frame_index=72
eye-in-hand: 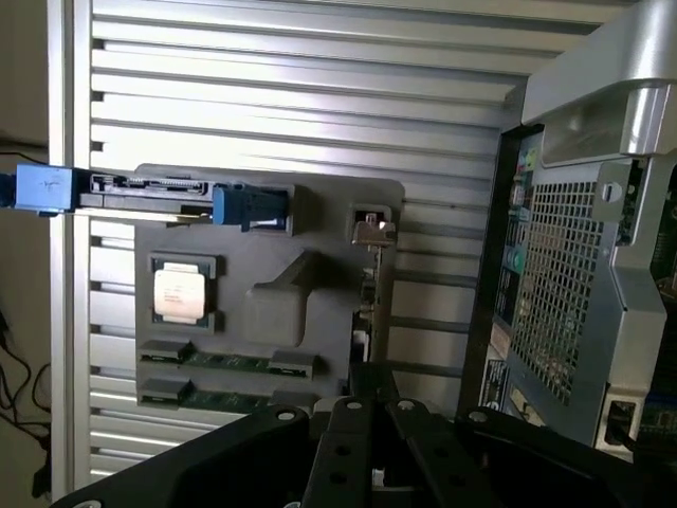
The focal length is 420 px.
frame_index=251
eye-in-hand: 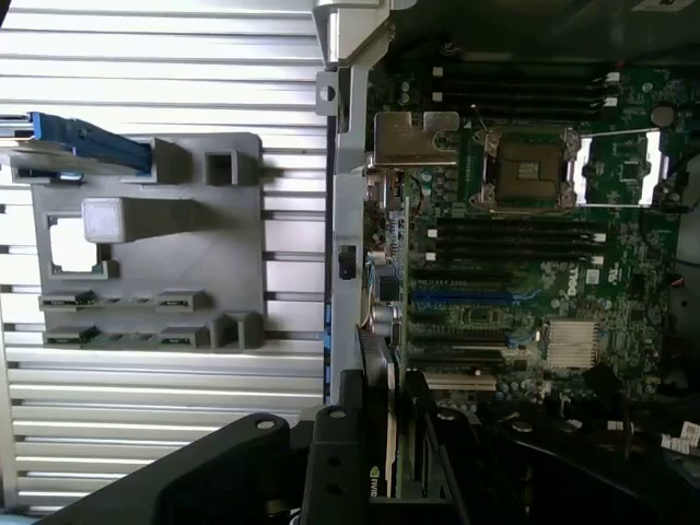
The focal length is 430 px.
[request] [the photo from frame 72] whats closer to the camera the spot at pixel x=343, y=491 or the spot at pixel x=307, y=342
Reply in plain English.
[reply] That would be the spot at pixel x=343, y=491.
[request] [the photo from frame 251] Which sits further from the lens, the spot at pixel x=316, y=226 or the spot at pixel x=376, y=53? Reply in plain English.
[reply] The spot at pixel x=316, y=226, by depth.
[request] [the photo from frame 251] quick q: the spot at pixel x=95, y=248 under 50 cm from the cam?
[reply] yep
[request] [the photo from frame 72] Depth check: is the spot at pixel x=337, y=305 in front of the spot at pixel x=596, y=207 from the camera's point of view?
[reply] nope
